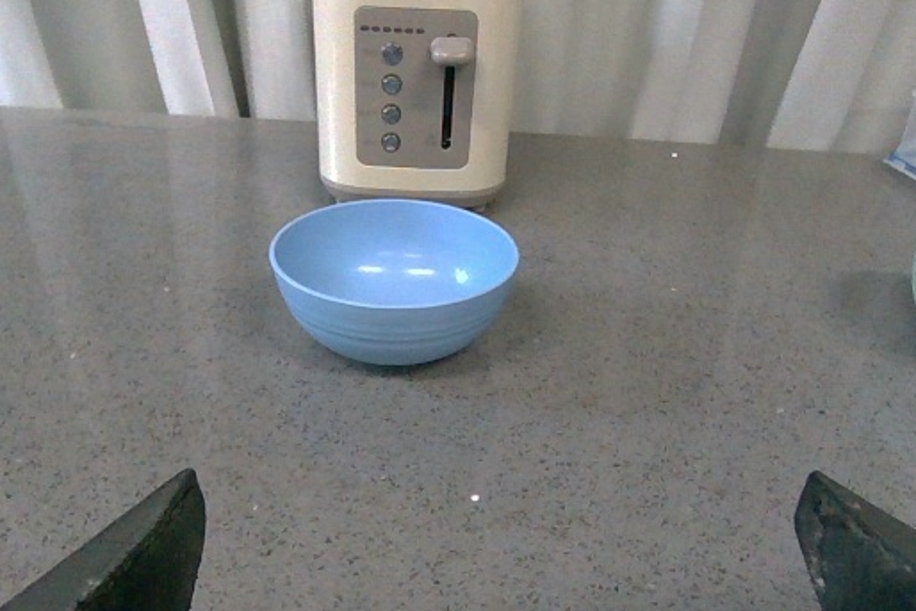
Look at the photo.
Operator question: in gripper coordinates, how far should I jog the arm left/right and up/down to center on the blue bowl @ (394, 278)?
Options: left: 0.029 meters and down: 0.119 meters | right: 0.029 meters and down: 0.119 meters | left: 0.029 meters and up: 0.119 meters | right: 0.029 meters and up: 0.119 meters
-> left: 0.029 meters and down: 0.119 meters
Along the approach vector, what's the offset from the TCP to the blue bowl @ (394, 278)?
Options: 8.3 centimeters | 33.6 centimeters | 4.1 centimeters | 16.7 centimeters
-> 33.6 centimeters
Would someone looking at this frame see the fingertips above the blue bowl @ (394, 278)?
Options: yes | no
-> no
